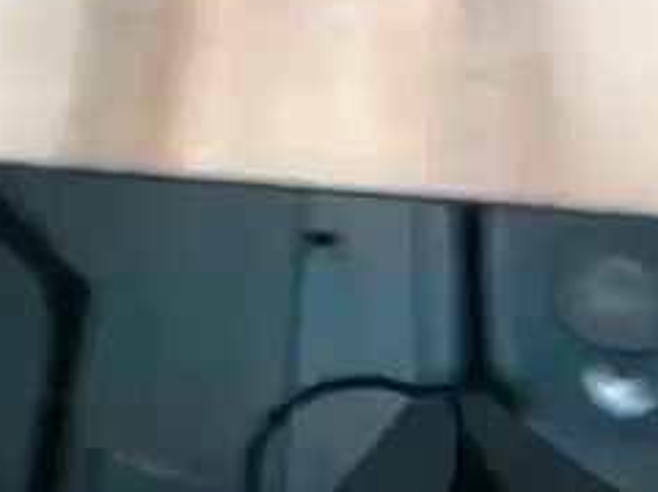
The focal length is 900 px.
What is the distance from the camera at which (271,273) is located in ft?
0.393

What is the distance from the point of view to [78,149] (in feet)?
0.479

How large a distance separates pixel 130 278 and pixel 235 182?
20mm

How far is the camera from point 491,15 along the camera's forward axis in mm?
151

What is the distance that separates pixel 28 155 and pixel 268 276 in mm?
51

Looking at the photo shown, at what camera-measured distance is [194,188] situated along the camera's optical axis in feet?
0.412

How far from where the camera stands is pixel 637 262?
0.393 feet

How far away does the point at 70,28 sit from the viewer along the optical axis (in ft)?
0.509

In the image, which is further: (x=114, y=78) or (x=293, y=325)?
(x=114, y=78)

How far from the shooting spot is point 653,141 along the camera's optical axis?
0.140 m

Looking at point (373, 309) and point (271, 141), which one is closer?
point (373, 309)

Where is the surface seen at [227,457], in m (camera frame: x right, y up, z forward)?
(-0.012, -0.026, 0.111)

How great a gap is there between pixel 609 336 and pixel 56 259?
74mm

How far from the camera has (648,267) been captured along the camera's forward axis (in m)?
0.119

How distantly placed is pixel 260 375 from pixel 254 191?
26 mm

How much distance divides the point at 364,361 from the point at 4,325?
4.7 centimetres

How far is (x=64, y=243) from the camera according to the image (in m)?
0.122

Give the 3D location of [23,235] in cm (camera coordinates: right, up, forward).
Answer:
(-4.1, 0.1, 12.3)

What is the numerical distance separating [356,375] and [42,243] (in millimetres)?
46

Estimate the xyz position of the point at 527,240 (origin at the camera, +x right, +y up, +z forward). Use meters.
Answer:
(0.027, 0.001, 0.121)
